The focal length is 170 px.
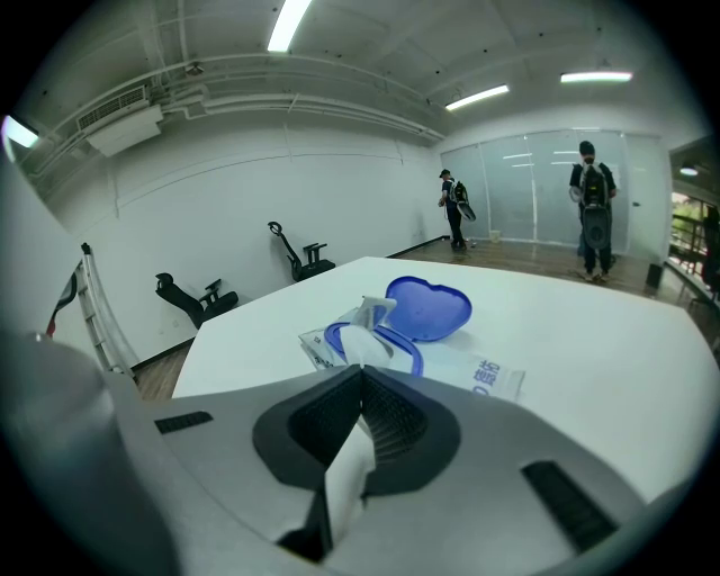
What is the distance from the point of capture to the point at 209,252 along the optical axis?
1729 mm

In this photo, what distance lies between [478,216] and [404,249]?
2.086 meters

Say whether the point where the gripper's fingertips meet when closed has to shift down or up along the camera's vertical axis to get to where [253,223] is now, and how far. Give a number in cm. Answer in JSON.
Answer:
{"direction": "up", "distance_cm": 88.8}

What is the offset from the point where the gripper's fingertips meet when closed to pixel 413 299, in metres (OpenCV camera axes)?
(0.070, -0.036, 0.094)

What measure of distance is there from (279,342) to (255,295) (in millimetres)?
2349

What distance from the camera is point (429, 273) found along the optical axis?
0.365 m

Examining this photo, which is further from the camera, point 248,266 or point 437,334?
point 248,266

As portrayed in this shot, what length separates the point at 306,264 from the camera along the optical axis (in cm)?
226.4

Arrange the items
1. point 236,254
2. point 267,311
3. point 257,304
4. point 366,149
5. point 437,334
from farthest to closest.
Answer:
point 366,149 → point 236,254 → point 257,304 → point 267,311 → point 437,334

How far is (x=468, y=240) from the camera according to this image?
12.352 feet

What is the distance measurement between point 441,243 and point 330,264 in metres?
2.992

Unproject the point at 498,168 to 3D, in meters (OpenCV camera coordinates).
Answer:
(2.954, -2.531, 2.615)

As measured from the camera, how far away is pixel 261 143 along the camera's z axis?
1.763 m

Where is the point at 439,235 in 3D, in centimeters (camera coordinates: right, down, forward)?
(204.3, -131.7, 414.5)

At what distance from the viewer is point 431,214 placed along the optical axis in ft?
12.606

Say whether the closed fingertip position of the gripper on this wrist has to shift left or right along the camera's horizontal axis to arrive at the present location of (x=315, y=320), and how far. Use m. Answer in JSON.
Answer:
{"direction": "left", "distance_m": 0.072}

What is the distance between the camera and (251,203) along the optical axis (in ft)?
6.247

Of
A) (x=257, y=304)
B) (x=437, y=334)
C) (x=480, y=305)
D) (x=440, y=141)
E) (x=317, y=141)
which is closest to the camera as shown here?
(x=437, y=334)

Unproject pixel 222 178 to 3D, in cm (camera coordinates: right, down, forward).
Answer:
(-180.8, -139.7, 161.6)

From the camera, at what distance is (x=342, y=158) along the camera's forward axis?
2448 mm

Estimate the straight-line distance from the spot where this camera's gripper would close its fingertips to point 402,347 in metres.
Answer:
0.066

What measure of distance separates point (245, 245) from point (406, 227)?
3.005 m

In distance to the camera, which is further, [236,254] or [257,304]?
[236,254]

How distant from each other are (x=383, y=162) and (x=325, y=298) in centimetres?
353.5

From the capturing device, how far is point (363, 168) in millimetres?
2688

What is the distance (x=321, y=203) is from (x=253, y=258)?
1.284 meters

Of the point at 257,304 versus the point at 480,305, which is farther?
the point at 257,304
